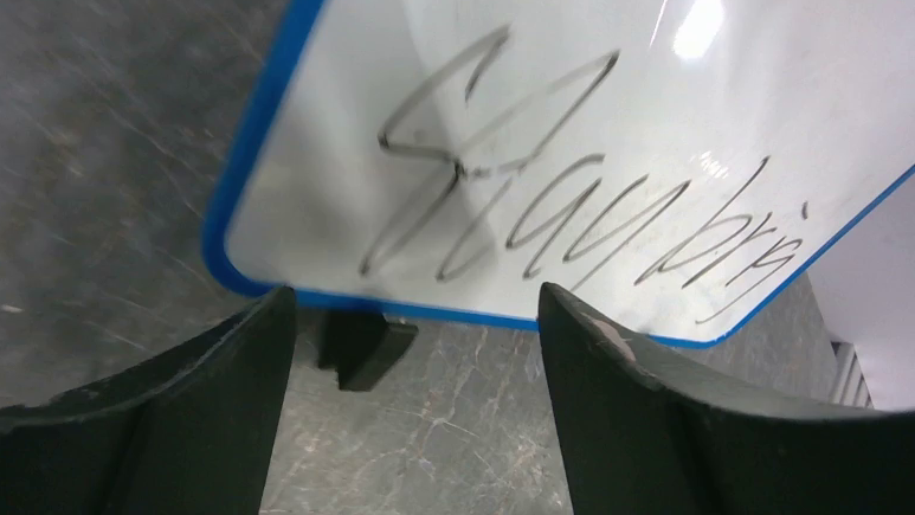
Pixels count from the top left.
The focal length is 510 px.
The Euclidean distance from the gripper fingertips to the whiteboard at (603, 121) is 7.7 cm.
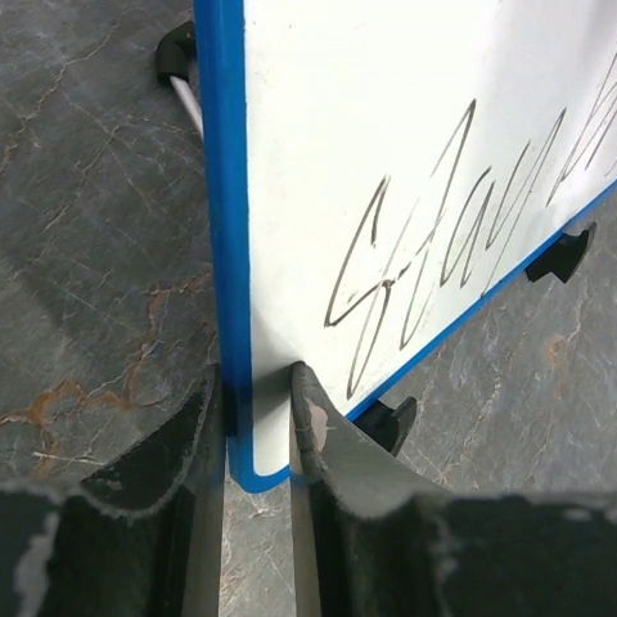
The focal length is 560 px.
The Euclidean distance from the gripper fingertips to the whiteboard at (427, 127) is 7.6 cm.
